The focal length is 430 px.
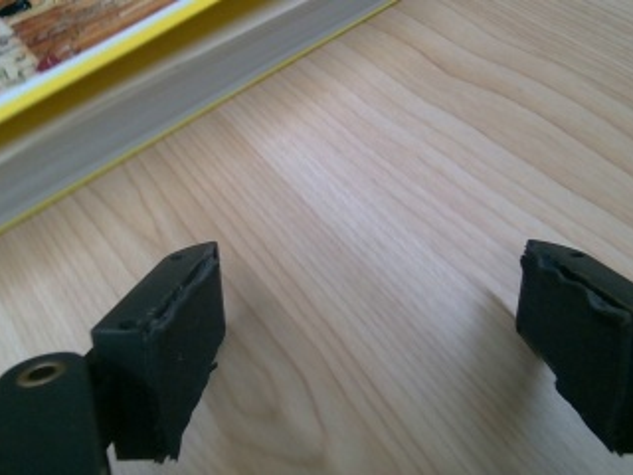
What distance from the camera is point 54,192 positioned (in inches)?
4.90

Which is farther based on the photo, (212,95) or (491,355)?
(212,95)

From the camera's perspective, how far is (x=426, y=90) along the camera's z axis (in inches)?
5.57

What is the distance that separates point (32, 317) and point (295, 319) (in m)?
0.064

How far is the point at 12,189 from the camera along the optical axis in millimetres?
116

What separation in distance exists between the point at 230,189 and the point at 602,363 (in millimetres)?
98

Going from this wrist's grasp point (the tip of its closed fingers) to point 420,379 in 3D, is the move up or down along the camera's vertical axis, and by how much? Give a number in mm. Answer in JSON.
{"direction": "down", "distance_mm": 26}

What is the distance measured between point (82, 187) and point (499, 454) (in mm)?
128

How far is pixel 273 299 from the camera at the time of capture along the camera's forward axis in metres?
0.108

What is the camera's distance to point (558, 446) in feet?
0.292

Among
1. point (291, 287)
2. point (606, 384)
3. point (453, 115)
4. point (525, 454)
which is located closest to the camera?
point (606, 384)

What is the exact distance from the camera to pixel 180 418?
0.068 meters

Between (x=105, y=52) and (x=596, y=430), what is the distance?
13.4 centimetres

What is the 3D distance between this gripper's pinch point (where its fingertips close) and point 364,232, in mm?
9

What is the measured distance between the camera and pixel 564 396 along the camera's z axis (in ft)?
0.238

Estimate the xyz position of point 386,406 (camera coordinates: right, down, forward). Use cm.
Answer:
(1.6, 3.7, 9.4)

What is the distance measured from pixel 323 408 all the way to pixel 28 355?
0.231 ft

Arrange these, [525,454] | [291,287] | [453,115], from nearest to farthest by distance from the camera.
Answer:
[525,454] < [291,287] < [453,115]

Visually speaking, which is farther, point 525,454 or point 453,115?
point 453,115

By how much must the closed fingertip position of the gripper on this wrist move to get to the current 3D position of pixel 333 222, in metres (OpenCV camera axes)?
(-0.009, -0.011, 0.006)

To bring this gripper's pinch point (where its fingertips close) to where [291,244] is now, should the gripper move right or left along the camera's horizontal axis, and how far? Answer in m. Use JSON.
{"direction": "left", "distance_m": 0.020}

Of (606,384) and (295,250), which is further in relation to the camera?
(295,250)

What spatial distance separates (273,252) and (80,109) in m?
0.062

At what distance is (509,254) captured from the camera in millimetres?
111

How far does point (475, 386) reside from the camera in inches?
3.77

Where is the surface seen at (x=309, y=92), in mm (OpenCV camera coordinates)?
(-2, -48, 143)

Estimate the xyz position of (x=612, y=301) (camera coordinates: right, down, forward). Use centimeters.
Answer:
(4.5, 1.0, 6.3)
